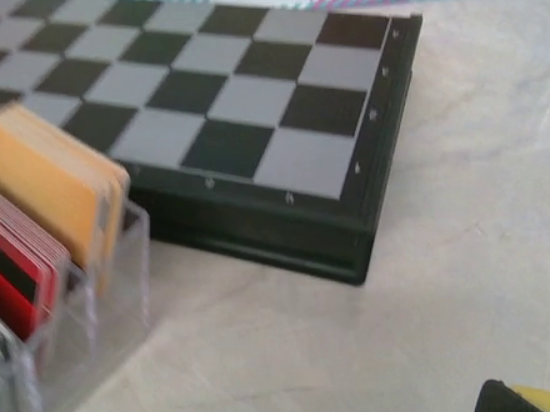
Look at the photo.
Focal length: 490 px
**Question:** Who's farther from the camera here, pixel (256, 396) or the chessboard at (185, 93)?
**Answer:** The farther one is the chessboard at (185, 93).

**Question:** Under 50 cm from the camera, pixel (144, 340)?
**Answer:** Yes.

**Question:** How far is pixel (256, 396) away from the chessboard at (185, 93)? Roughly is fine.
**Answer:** Approximately 17 cm.

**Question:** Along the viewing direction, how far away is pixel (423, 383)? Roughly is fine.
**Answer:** About 21 cm from the camera.

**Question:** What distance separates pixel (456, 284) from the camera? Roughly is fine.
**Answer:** The camera is 24 cm from pixel (456, 284).

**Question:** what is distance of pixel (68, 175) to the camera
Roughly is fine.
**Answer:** I'd estimate 19 cm.

